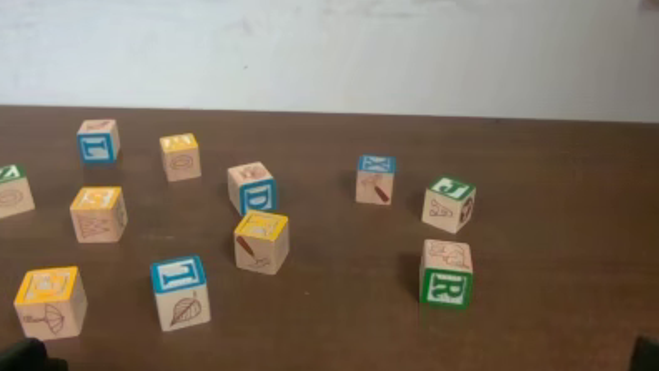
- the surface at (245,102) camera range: 0.627 m
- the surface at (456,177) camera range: 0.513 m
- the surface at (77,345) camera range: 0.319 m
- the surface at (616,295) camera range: 0.377 m
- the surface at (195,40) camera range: 0.589 m
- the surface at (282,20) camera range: 0.578 m
